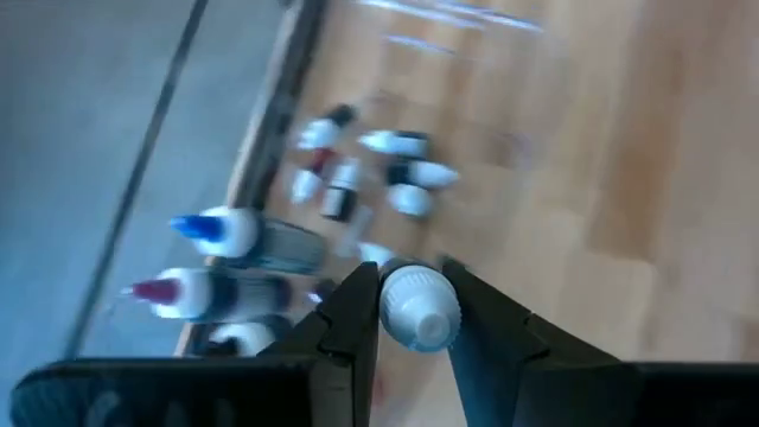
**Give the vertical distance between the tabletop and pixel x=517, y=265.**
0.0 centimetres

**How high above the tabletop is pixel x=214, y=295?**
8.3 centimetres

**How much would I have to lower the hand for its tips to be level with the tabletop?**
15.0 centimetres

